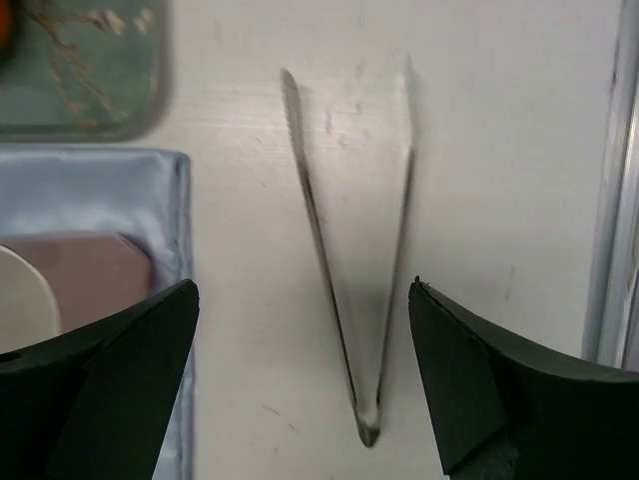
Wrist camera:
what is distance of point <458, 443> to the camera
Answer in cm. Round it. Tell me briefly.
The camera is 10 centimeters from point <458, 443>.
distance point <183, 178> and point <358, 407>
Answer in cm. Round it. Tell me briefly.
Roughly 22 centimeters in a straight line.
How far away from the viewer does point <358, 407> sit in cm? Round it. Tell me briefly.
The camera is 31 centimeters from point <358, 407>.
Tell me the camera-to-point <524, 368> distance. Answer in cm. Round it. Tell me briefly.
It's about 7 centimeters away.
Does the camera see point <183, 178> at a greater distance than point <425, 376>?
Yes.
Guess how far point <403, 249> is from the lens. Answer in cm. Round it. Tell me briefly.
It's 29 centimeters away.
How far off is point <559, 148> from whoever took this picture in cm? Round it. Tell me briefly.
About 26 centimeters.
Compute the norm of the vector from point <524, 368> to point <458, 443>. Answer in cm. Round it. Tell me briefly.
4 centimeters
